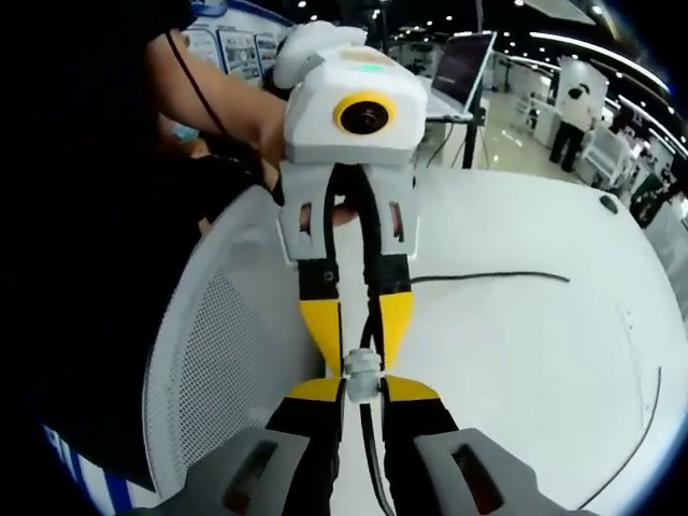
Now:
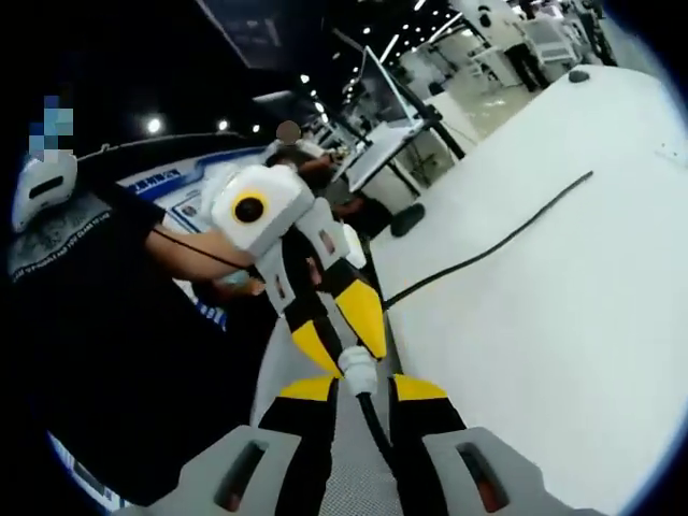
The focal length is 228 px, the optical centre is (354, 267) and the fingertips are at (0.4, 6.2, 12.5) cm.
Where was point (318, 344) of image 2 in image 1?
[335, 333]
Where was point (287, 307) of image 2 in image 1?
[308, 260]
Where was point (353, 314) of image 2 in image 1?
[389, 321]
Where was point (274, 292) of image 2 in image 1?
[294, 222]
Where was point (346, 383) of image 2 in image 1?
[359, 391]
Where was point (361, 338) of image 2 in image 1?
[384, 347]
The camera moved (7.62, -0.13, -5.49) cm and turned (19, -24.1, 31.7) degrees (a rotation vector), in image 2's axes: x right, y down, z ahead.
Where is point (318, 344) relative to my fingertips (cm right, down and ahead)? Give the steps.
Match in image 1: (335, 333)
Lens distortion: small
Without the rotation = (335, 333) rotated by (-19, 24.1, -31.7) degrees = (511, 406)
Shift in x = 511 - 318 = 193 px
Pixels from centre = 511 - 354 = 157 px
Depth = (focal length * move right - pixels from centre * move ahead) / shift = (228 * 7.62 - 157 * (-5.49)) / 193 = (1737.36 - (-861.93)) / 193 = 2599.29 / 193 = 13.5 cm
Right of the camera ~ -2.2 cm
Down from the camera ~ 4.8 cm
From the fingertips = (right, down, depth) - fingertips = (-2.2, 4.8, 13.5) - (0.4, 6.2, 12.5) = (-2.6, -1.4, 1.0) cm
If I closed now, would that point be between the fingertips? maybe
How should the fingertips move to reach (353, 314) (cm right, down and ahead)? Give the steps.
Match in image 1: (389, 321)
Lens distortion: small
Without the rotation = (389, 321) rotated by (-19, 24.1, -31.7) degrees = (572, 359)
Shift in x = 572 - 353 = 219 px
Pixels from centre = 572 - 354 = 218 px
Depth = (focal length * move right - pixels from centre * move ahead) / shift = (228 * 7.62 - 218 * (-5.49)) / 219 = (1737.36 - (-1196.82)) / 219 = 2934.18 / 219 = 13.4 cm
Right of the camera = (x - centre x) * depth / focal length = (353 - 354) * 13.4 / 228 = -0.1 cm
Down from the camera = (y - centre y) * depth / focal length = (314 - 267) * 13.4 / 228 = 2.8 cm
From the fingertips = (right, down, depth) - fingertips = (-0.1, 2.8, 13.4) - (0.4, 6.2, 12.5) = (-0.5, -3.4, 0.9) cm
If I closed now, would that point be between the fingertips? no
